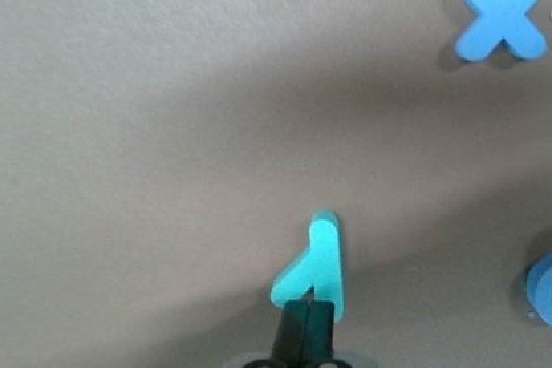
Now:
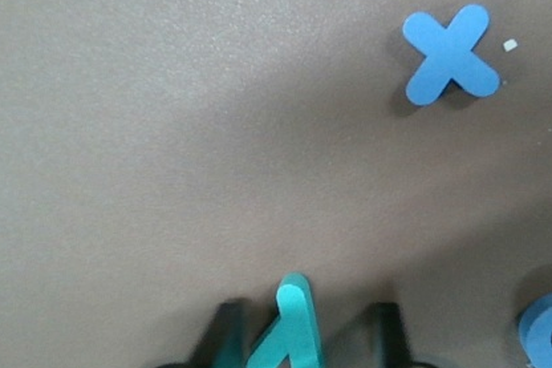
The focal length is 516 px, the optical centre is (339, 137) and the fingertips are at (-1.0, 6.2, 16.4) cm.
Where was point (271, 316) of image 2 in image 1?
[300, 249]
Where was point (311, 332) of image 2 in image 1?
[338, 266]
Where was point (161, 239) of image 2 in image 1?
[180, 184]
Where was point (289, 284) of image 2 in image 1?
[322, 220]
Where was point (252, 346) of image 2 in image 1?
[279, 275]
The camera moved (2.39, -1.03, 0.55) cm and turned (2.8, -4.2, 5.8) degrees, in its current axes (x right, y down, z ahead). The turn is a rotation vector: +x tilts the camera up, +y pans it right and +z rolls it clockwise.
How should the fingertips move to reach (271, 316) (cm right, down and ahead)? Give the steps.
Match in image 1: (300, 249)
Lens distortion: small
Corrected for the turn = (300, 249) rotated by (-2.8, 4.2, -5.8) degrees = (351, 277)
Shift in x = 351 - 271 = 80 px
Pixels from centre = 351 - 339 = 12 px
Depth = (focal length × move right - pixels from centre × move ahead) / shift = (516 × 2.39 - 12 × 0.55) / 80 = (1233.24 - 6.6) / 80 = 1226.64 / 80 = 15.3 cm
Right of the camera = (x - centre x) × depth / focal length = (271 - 339) × 15.3 / 516 = -2.0 cm
Down from the camera = (y - centre y) × depth / focal length = (316 - 137) × 15.3 / 516 = 5.3 cm
From the fingertips = (right, down, depth) - fingertips = (-2.0, 5.3, 15.3) - (-1.0, 6.2, 16.4) = (-1.0, -0.9, -1.1) cm
Is that point where the fingertips would close? maybe
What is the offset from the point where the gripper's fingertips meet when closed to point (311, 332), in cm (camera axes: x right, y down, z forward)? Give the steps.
Match in image 1: (338, 266)
Lens distortion: small
Corrected for the turn = (338, 266) rotated by (-2.8, 4.2, -5.8) degrees = (391, 291)
Shift in x = 391 - 311 = 80 px
Pixels from centre = 391 - 339 = 52 px
Depth = (focal length × move right - pixels from centre × move ahead) / shift = (516 × 2.39 - 52 × 0.55) / 80 = (1233.24 - 28.6) / 80 = 1204.64 / 80 = 15.1 cm
Right of the camera = (x - centre x) × depth / focal length = (311 - 339) × 15.1 / 516 = -0.8 cm
Down from the camera = (y - centre y) × depth / focal length = (332 - 137) × 15.1 / 516 = 5.7 cm
From the fingertips = (right, down, depth) - fingertips = (-0.8, 5.7, 15.1) - (-1.0, 6.2, 16.4) = (0.2, -0.5, -1.3) cm
Is that point where the fingertips would close? yes
